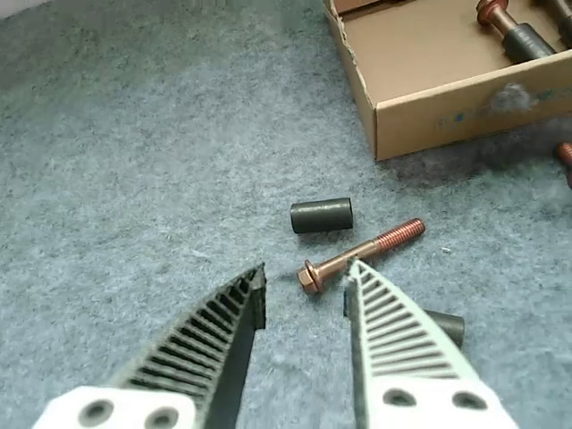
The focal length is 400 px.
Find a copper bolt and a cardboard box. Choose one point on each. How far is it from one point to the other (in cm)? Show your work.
Copper bolt: pixel (313, 276), depth ~ 21.5 cm
Cardboard box: pixel (430, 73), depth ~ 26.7 cm
Gap across the image ~ 14.9 cm
Depth gap = 26.7 - 21.5 = 5.2 cm
Total distance = sqrt(gap across the image**2 + depth gap**2) = sqrt(14.9**2 + 5.2**2) = 15.8 cm
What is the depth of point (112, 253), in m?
0.266
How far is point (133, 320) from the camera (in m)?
0.242
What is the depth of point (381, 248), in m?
0.219
